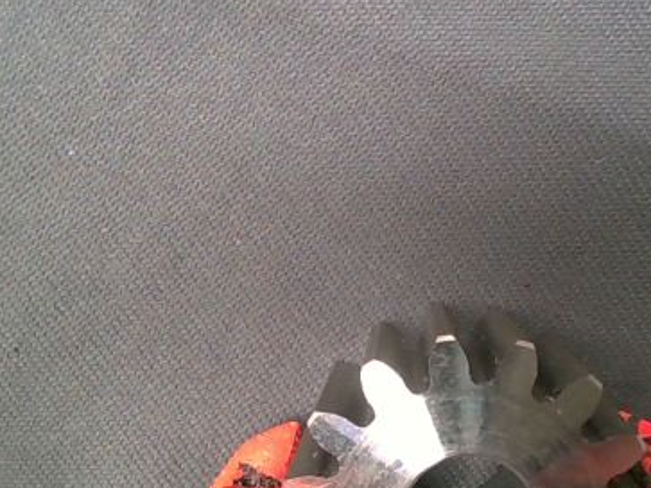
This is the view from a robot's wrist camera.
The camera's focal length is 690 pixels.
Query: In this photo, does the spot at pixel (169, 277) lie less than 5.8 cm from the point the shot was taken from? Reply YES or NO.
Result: NO.
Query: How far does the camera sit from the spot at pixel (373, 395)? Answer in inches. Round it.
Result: 3 in.
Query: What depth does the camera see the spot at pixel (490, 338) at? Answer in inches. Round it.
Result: 3 in.
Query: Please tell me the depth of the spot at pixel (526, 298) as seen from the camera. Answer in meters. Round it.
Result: 0.10 m.
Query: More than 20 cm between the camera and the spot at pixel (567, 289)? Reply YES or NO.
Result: NO.
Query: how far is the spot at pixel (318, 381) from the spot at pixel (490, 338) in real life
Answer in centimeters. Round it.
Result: 3 cm.
